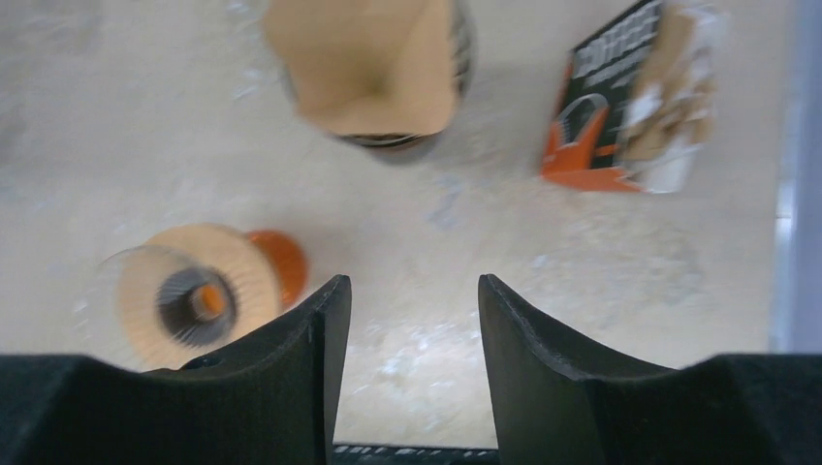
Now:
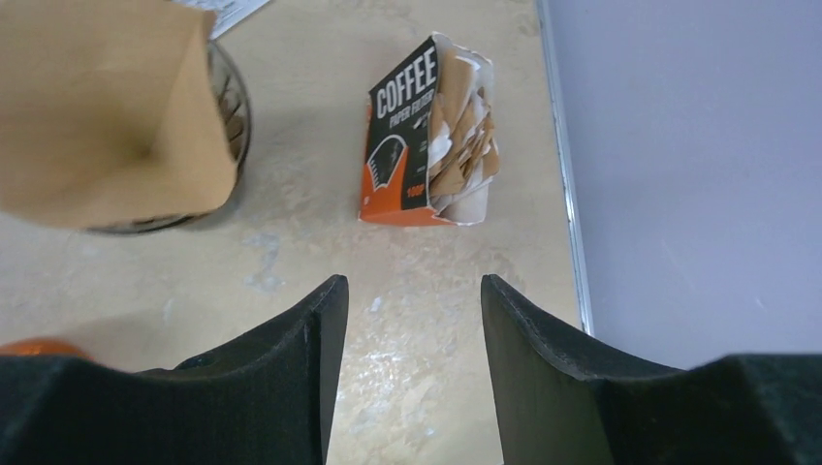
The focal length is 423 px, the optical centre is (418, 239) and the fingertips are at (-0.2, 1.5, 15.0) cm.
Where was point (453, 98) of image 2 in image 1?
[668, 56]
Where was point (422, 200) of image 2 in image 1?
[611, 160]
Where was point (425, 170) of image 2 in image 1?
[617, 131]
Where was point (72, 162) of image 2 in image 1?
[333, 87]
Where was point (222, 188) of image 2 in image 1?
[440, 117]
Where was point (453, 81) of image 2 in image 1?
[672, 38]
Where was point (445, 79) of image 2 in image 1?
[665, 35]
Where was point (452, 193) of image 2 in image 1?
[645, 158]
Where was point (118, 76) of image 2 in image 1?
[374, 19]
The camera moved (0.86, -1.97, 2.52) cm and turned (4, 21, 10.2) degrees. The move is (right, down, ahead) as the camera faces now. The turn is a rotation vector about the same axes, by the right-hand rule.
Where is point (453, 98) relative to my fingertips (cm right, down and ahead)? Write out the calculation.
Same point in image 1: (668, 56)
Lens distortion: small, but the point shifts too little to triangulate reliably
Depth by eye ≈ 30.8 cm
Right of the camera = (x − centre x) × depth ÷ focal length = (453 − 418) × 30.8 ÷ 423 = 2.5 cm
Down from the camera = (y − centre y) × depth ÷ focal length = (98 − 239) × 30.8 ÷ 423 = -10.3 cm
From the fingertips = (right, down, depth) − fingertips = (2.5, -10.3, 30.8) − (-0.2, 1.5, 15.0) = (2.7, -11.8, 15.8) cm
If I closed now, would that point be between the fingertips? no
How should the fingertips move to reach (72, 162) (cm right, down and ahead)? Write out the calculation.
Same point in image 1: (333, 87)
Lens distortion: too large to triangulate
Depth by eye ≈ 19.1 cm
Right of the camera ≈ -15.9 cm
Down from the camera ≈ -3.5 cm
From the fingertips = (right, down, depth) − fingertips = (-15.9, -3.5, 19.1) − (-0.2, 1.5, 15.0) = (-15.7, -5.0, 4.1) cm
If I closed now, would that point be between the fingertips? no
